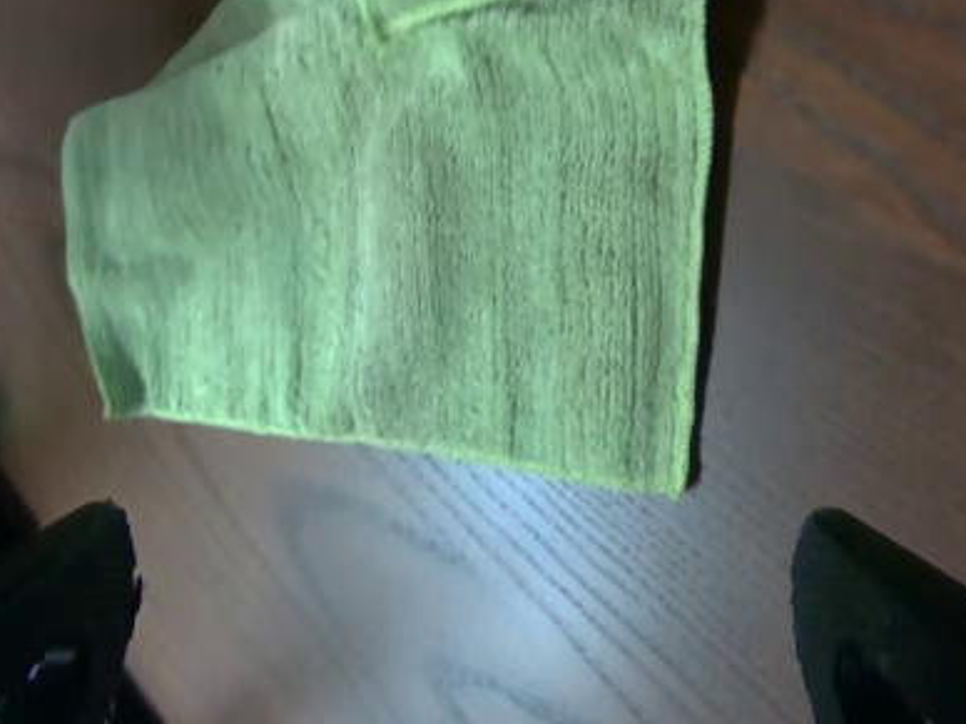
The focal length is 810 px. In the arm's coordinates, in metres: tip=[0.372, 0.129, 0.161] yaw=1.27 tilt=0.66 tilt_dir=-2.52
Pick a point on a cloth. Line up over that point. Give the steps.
Cloth: pixel (382, 200)
Going straight down, the gripper lands at: (758, 368)
Gap right in the image ≈ -0.137 m
Gap up in the image ≈ 0.052 m
Image right, in the arm's axes = (cos(yaw), sin(yaw)) = (cos(1.27), sin(1.27)) = (0.296, 0.955)
Image up, in the arm's axes = (-sin(yaw), cos(yaw)) = (-0.955, 0.296)
Move = gap right · image right + gap up · image up = -0.137 · (0.296, 0.955) + 0.052 · (-0.955, 0.296) = (-0.090, -0.115) m
New position = tip + move = (0.372, 0.129) + (-0.090, -0.115) = (0.282, 0.014) m
Distance to move = √((-0.090)² + (-0.115)²) = 0.146 m
Already lined up (within 0.02 m)? 0.146 ≥ 0.02, so no
